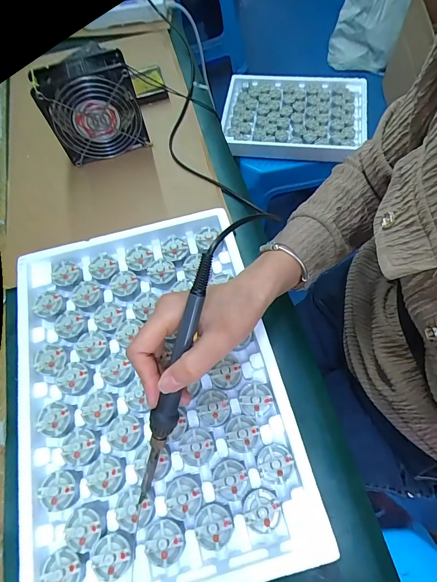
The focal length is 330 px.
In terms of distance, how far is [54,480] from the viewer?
29.0 cm

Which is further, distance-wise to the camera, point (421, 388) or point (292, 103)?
point (292, 103)

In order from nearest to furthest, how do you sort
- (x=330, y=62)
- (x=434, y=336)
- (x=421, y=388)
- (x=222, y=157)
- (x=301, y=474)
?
(x=434, y=336) < (x=301, y=474) < (x=421, y=388) < (x=222, y=157) < (x=330, y=62)

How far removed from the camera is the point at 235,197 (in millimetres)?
455

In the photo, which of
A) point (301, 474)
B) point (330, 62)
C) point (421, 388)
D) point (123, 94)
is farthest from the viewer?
point (330, 62)

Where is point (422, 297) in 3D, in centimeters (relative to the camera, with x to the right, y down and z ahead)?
(15.5, 0.5, 25.0)

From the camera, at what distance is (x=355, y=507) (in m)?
0.31

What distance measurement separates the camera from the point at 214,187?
45.7 cm

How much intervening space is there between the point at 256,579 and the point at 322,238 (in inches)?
11.45

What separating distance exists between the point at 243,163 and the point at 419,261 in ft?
2.16

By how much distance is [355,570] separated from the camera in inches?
11.26

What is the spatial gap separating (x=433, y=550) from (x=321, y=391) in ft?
1.21

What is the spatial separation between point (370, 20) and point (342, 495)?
1.99m

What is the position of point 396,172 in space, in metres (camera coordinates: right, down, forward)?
(0.142, -0.094, 0.262)

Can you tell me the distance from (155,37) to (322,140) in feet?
1.38

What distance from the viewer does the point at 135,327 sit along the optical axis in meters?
0.34

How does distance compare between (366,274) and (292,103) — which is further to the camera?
(292,103)

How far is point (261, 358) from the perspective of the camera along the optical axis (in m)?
0.33

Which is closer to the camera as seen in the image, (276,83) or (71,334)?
(71,334)

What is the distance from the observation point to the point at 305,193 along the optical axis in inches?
34.92

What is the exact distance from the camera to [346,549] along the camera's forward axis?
0.29m

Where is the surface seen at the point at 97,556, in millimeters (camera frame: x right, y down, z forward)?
(-98, 215, 266)

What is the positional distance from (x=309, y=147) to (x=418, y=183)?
0.61 m
